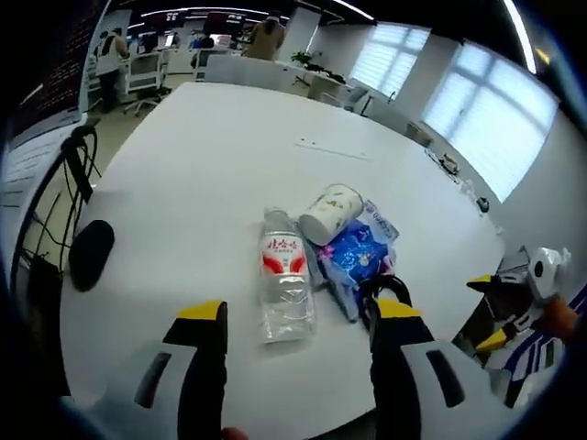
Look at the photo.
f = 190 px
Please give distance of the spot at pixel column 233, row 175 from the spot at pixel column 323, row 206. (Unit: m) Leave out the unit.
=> 0.179
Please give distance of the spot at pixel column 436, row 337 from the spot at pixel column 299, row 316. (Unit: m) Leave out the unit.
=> 0.278
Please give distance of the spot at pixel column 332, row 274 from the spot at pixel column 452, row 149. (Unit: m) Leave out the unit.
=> 2.774
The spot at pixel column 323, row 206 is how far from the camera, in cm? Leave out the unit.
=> 25.2
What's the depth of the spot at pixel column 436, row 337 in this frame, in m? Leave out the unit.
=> 0.237
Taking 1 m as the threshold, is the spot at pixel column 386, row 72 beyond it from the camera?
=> Yes.
